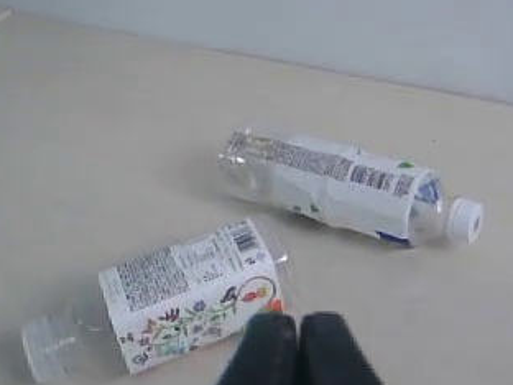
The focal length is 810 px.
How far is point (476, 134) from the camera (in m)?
0.718
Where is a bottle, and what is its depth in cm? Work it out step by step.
Location: (173, 301)
Edges: (27, 358), (287, 255)
Size in pixels = √((287 − 27)² + (358 − 255)²) = 280 px
Actual size ≈ 18.0 cm
Depth = focal length × actual size / size in pixels = 810 × 18.0 / 280 = 52.1 cm
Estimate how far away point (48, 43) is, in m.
0.986
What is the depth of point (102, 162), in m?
0.763
